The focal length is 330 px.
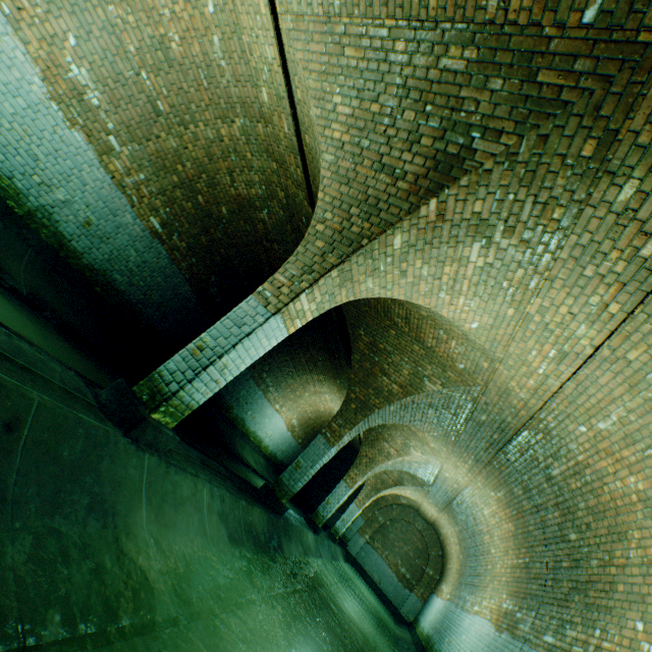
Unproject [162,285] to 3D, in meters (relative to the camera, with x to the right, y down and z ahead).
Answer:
(-4.00, -0.99, 7.98)

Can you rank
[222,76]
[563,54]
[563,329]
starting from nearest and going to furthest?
1. [563,54]
2. [563,329]
3. [222,76]

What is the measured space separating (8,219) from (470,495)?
13.1m

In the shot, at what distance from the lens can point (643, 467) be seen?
3.83 metres

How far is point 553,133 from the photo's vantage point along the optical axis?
2766 mm

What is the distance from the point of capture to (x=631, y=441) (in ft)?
12.9

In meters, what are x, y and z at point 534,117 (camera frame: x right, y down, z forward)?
(1.77, -1.77, 2.76)

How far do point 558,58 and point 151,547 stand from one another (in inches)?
198

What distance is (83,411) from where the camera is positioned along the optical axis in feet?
8.53

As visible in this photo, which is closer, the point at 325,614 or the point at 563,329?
the point at 563,329

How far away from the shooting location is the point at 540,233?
11.4 feet

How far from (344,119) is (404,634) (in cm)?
1759

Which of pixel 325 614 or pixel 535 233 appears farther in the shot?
pixel 325 614

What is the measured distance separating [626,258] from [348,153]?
3.08 metres

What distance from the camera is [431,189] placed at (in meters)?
3.44

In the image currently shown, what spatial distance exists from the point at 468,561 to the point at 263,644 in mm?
11563

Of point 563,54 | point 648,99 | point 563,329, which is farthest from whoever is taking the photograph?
point 563,329

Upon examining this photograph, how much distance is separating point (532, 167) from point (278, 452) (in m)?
17.6

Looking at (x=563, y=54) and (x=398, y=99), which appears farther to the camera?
(x=398, y=99)

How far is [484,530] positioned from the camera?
10000 mm

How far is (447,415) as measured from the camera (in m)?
7.73

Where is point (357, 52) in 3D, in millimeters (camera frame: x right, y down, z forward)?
(350, -3079, 3670)

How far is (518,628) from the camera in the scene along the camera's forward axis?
5953mm
